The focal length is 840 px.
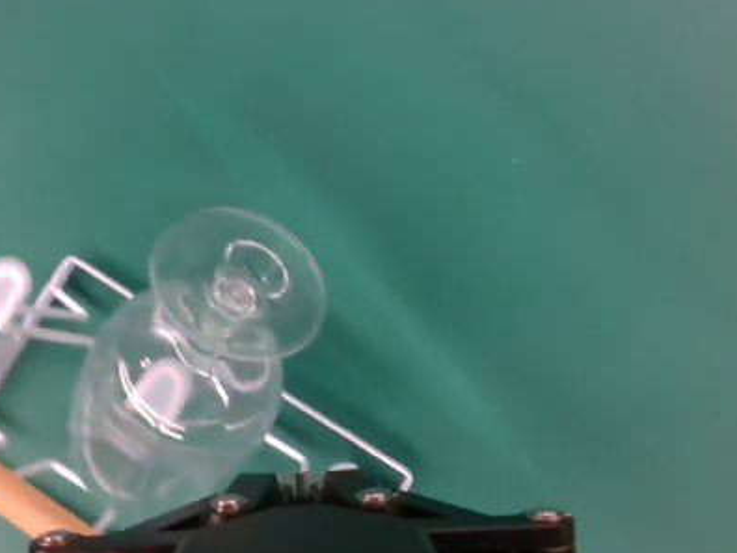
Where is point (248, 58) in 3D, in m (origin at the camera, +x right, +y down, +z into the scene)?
(-0.072, -0.131, 0.501)

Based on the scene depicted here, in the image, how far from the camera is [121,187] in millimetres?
497

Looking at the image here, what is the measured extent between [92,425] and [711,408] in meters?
0.346

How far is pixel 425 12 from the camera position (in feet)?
1.644

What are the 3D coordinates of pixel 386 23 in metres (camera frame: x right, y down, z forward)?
(0.010, -0.151, 0.501)

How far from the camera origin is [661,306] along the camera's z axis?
1.589 ft

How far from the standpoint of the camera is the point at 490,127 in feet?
1.624

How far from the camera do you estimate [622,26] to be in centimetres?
49.8

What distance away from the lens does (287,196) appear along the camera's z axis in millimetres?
494

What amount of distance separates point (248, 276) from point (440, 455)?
0.150 meters

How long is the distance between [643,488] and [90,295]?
0.333m

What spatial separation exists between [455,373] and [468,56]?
0.607 ft

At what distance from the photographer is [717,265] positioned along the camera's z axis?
0.486 metres

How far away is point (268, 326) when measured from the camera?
0.486m

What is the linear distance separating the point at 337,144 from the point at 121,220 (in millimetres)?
137

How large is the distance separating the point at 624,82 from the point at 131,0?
0.297 meters

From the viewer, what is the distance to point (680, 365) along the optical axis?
18.94 inches

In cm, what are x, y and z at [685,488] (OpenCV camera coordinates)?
(17.2, 11.5, 47.4)
